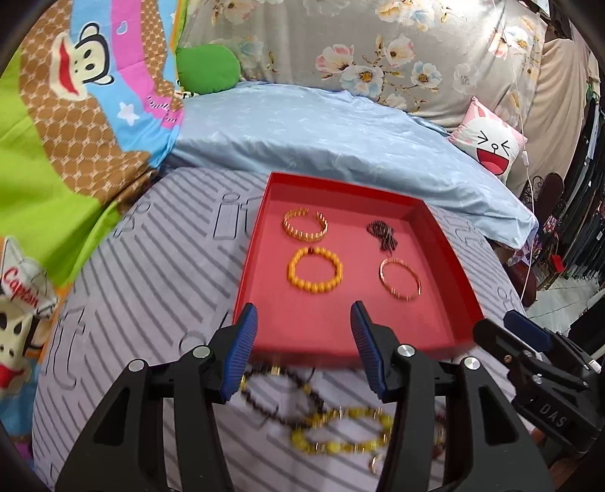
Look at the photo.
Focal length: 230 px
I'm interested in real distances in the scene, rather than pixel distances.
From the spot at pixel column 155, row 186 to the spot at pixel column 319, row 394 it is 39.1 cm.
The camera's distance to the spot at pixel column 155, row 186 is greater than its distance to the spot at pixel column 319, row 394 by 16.9 cm.
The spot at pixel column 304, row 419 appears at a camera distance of 14.9 cm.
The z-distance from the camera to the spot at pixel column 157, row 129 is 39.2 cm.
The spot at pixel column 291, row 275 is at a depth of 24.5 cm.
